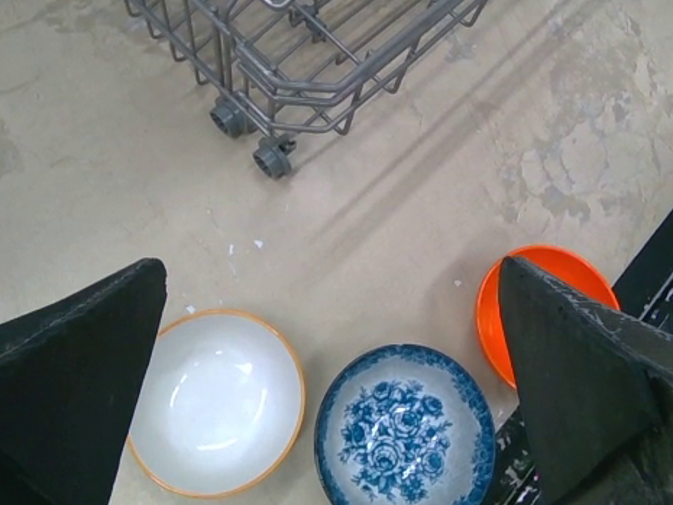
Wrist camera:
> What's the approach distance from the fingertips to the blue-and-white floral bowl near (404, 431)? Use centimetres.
~5.4 cm.
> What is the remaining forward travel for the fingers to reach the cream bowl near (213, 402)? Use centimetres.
~6.3 cm.
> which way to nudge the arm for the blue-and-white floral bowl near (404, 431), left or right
Right.
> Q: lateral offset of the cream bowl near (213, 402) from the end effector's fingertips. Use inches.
Left by 3.7 in.
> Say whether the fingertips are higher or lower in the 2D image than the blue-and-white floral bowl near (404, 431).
Higher.
